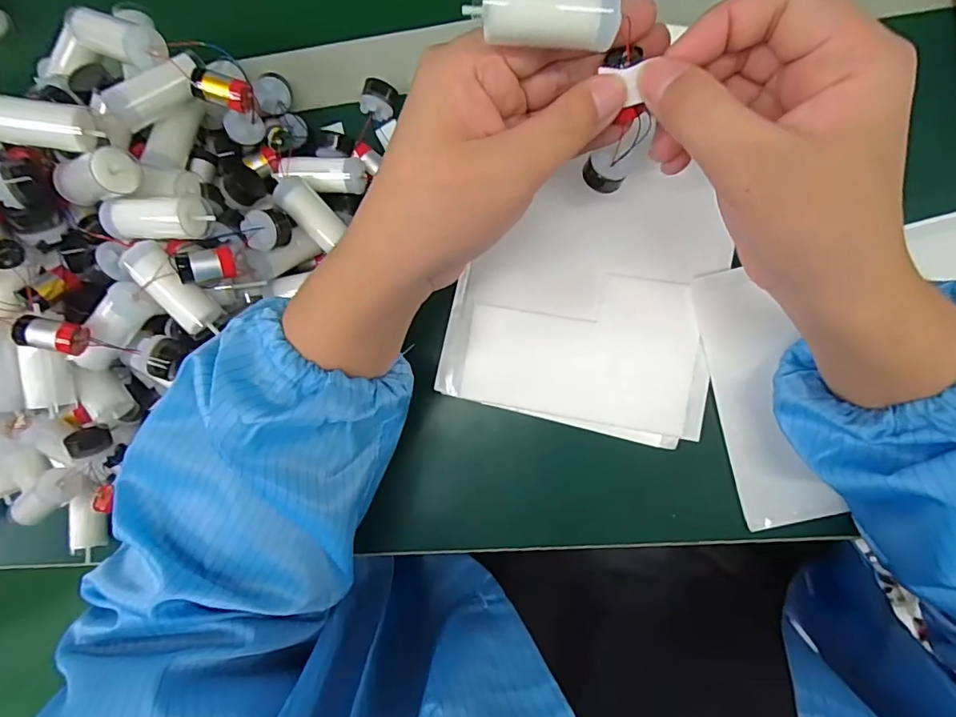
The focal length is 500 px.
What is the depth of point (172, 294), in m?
0.24
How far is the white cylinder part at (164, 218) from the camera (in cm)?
24.4
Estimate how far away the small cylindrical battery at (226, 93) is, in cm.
26.4
